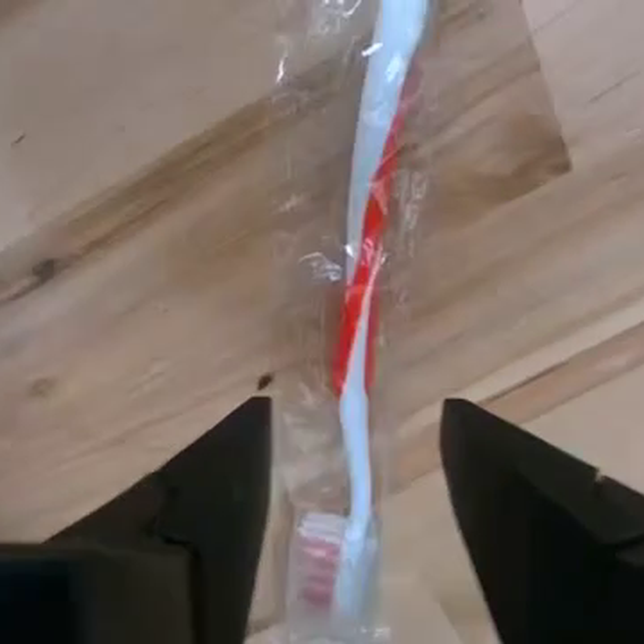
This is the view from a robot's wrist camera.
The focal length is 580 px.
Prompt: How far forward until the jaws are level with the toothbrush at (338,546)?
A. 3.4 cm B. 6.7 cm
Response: A

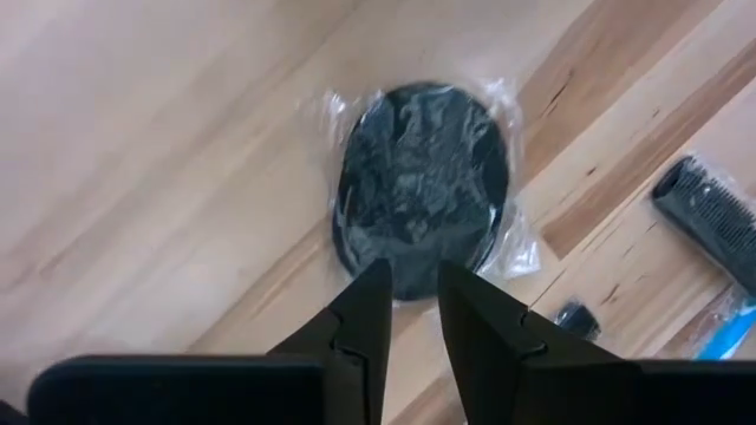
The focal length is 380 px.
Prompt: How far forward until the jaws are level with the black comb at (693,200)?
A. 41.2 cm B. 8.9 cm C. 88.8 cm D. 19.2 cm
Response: B

